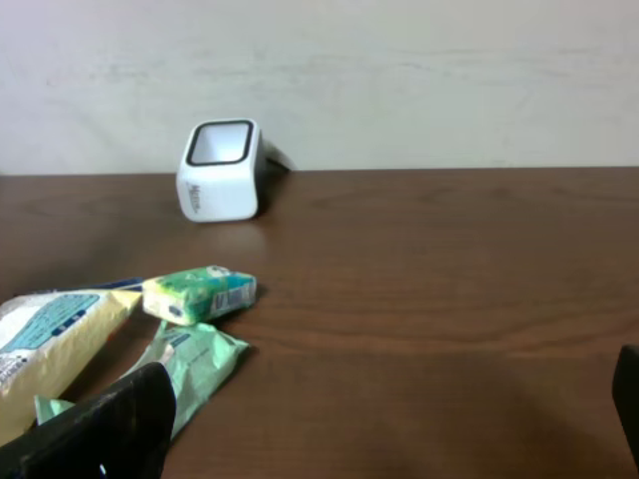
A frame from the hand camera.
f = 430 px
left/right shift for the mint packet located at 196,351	left 0.126 m
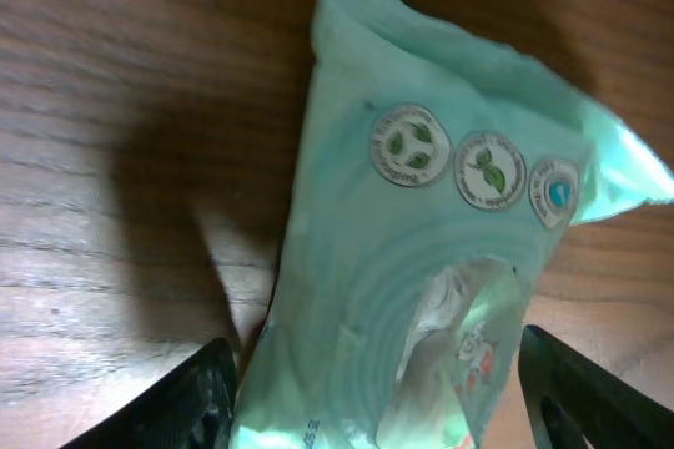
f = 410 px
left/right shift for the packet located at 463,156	right 0.018 m
